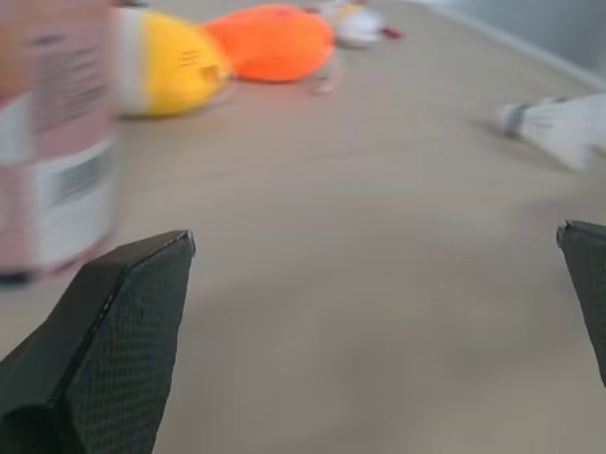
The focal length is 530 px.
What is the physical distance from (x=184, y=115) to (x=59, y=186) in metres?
0.176

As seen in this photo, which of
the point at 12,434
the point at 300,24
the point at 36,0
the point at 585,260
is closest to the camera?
the point at 12,434

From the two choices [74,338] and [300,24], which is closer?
[74,338]

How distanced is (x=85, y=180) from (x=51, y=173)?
0.051 feet

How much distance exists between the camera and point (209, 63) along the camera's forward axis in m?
0.318

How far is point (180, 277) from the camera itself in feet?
0.314

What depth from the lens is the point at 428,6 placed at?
2.803 ft

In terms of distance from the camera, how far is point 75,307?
0.070m

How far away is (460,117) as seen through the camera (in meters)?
0.475

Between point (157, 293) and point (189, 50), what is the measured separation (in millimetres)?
252

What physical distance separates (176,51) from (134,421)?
0.866ft

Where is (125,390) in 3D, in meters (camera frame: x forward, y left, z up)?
(0.071, 0.024, -0.022)

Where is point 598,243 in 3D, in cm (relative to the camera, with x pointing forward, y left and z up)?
(8.7, -5.0, -0.3)

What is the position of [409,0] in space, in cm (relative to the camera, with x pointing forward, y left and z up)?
(82.4, -16.9, 35.9)

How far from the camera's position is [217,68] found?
12.74 inches

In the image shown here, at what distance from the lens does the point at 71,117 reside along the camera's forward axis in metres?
0.173

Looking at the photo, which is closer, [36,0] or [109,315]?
[109,315]

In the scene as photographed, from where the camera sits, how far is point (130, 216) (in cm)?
24.3

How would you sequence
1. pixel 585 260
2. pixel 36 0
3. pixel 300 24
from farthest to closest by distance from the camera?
pixel 300 24 > pixel 36 0 > pixel 585 260

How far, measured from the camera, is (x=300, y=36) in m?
0.383

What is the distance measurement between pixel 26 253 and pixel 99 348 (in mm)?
135
